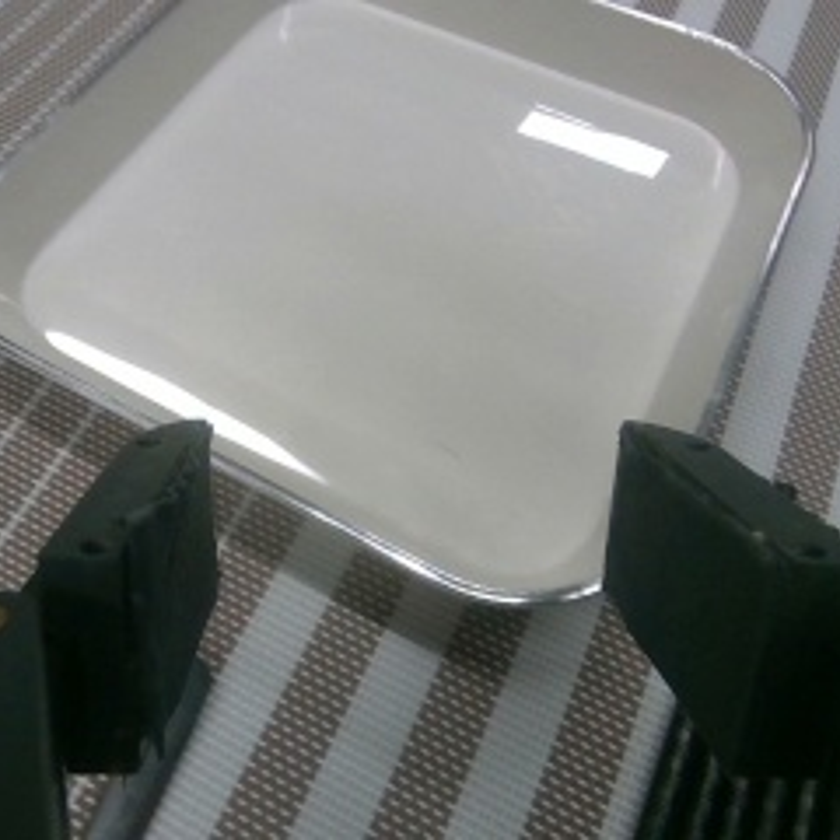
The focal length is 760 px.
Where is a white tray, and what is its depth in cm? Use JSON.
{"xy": [383, 236], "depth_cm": 17.8}
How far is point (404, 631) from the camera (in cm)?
13.7
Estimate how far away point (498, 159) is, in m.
0.19
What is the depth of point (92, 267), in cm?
17.3
